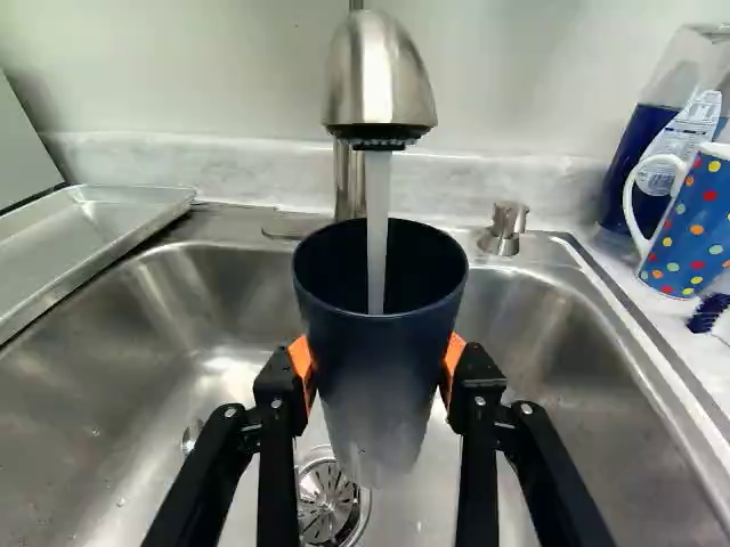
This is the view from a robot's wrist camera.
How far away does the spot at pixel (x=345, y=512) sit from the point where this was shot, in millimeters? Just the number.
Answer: 319
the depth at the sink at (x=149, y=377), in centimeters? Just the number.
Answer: 34.5
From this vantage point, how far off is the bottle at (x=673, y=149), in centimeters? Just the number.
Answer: 27.5
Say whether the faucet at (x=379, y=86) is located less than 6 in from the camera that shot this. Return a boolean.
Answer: True
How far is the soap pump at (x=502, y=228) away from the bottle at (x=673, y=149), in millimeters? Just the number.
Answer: 183
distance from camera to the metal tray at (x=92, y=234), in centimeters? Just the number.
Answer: 36.1
